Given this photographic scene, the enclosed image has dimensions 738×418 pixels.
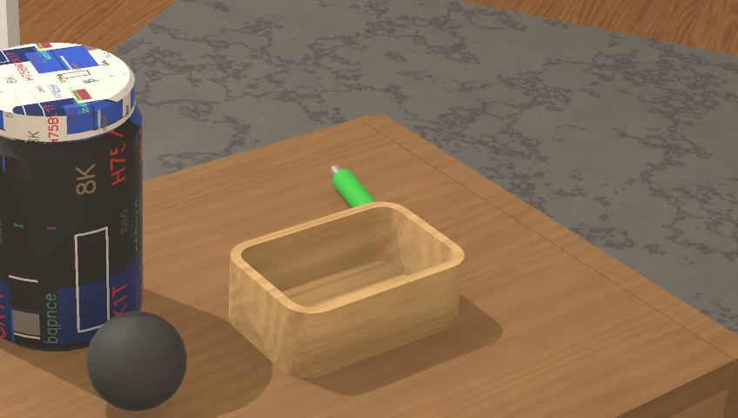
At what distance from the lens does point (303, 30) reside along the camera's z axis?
1.701 meters

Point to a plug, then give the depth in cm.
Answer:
[350,187], 78.6 cm

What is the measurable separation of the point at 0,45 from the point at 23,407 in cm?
164.1

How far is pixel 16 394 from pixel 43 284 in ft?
0.150

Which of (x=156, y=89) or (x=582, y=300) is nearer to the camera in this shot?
(x=582, y=300)

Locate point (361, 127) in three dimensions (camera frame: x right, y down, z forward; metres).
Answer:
(-0.004, -0.045, 0.866)

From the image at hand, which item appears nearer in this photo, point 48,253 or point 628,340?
point 48,253

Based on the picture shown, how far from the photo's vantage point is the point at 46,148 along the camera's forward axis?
61.6 centimetres

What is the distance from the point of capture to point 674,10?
3.435m

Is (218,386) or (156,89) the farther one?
(156,89)

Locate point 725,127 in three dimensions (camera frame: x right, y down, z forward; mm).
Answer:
(353, -81, 1565)

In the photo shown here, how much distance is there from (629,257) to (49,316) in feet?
2.531

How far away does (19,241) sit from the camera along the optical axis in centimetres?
63.4

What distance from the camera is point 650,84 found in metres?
1.640

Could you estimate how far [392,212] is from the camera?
0.727 metres

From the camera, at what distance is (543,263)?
0.756 meters

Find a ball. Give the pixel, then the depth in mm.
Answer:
(137, 360), 612 mm

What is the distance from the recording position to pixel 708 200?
1.433m

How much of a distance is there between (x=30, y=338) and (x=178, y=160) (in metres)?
0.780
